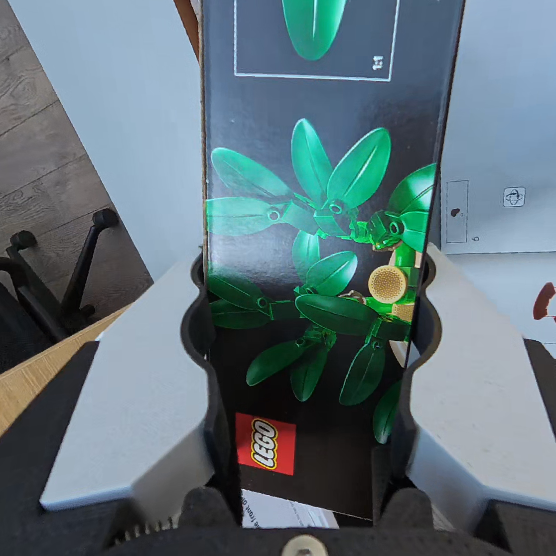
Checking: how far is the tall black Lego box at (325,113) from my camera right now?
9.2 centimeters

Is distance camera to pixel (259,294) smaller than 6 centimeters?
no

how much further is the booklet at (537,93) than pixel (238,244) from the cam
17.6 centimeters

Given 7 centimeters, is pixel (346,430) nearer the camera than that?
no

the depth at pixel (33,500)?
6.4 centimeters

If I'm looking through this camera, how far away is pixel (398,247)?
9.6 centimeters

